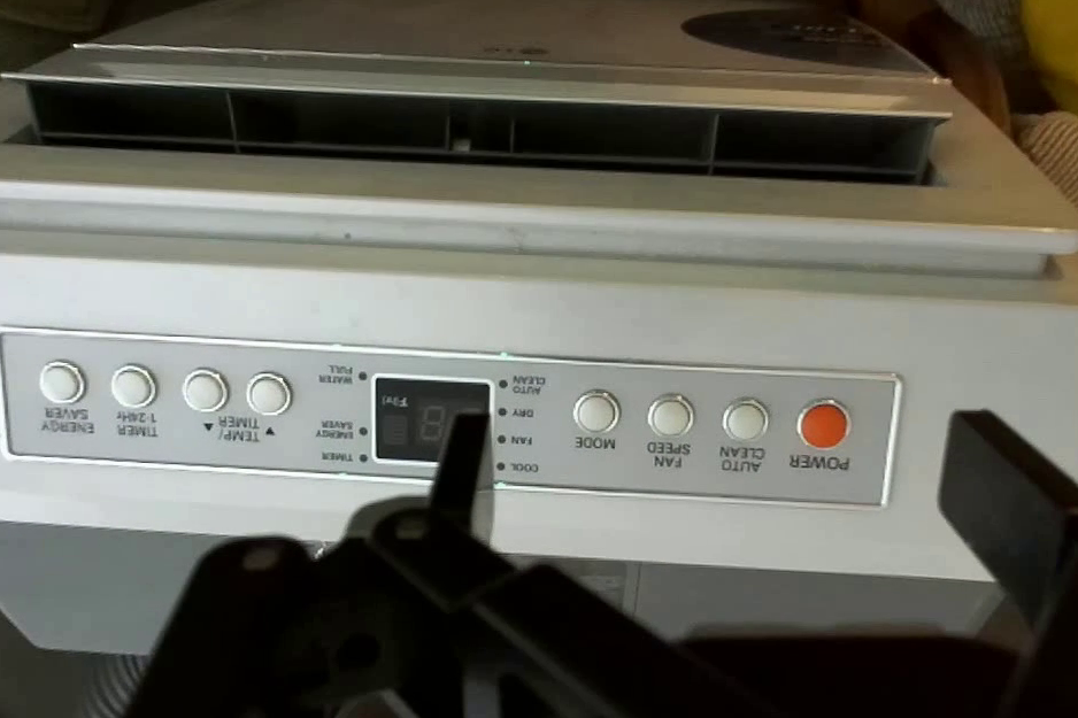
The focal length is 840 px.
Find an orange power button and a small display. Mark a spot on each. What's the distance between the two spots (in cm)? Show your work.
Orange power button: at (822, 417), depth ≈ 28.7 cm
Small display: at (418, 403), depth ≈ 29.3 cm
Offset across the image ≈ 13.8 cm
Depth offset = 29.3 − 28.7 = 0.6 cm
Distance = √(offset across the image² + depth offset²) = √(13.8² + 0.6²) = 13.8 cm
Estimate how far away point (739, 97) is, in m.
0.321
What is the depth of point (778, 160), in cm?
32.5
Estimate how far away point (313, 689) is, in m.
0.111
